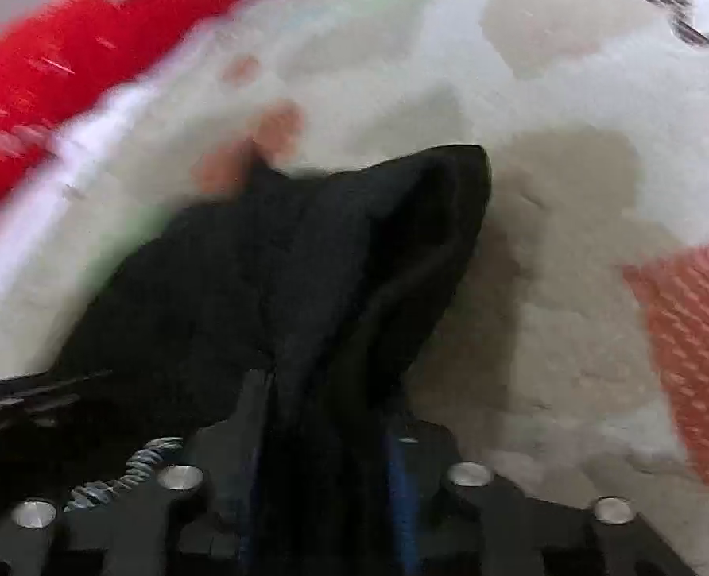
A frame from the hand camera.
Depth reading at the surface at 583,311? Report lengths in m.
Answer:
0.138 m
Report the depth value at the surface at 552,498. Report lengths in m.
Answer:
0.113 m
Of the surface at 275,23 and the surface at 249,5, is the latter farther from the camera? Reply YES or NO.
Answer:
YES
Range to the surface at 557,470? Report lengths in m.
Answer:
0.117 m
How far would I have to move to get from the surface at 275,23 to the surface at 557,470 in a straight line? Report lengths in m.
Answer:
0.476 m
